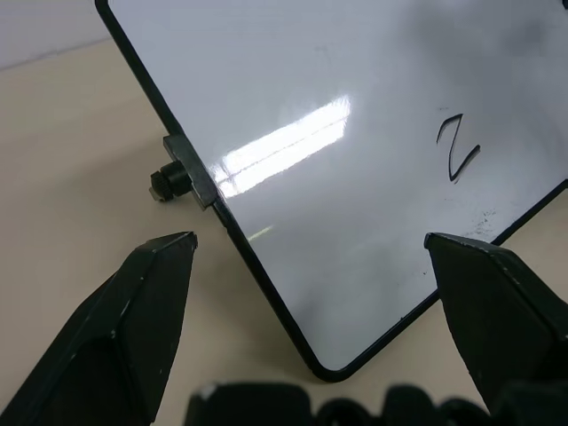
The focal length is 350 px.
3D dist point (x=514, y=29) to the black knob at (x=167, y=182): 22 centimeters.
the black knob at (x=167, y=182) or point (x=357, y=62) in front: The black knob at (x=167, y=182).
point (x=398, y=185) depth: 17 centimeters.
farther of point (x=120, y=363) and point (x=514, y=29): Point (x=514, y=29).
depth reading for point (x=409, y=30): 19 centimeters.
